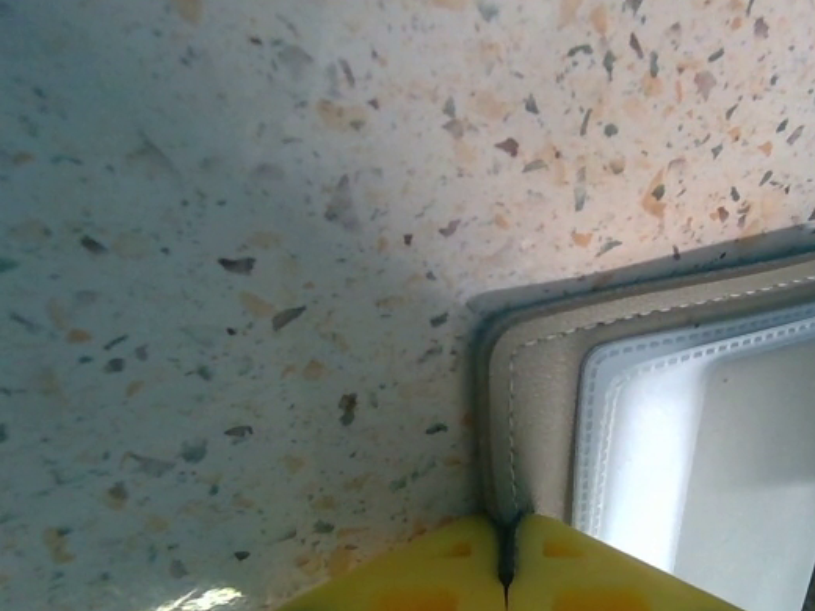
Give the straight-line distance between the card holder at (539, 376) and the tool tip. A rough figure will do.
approximately 3 cm
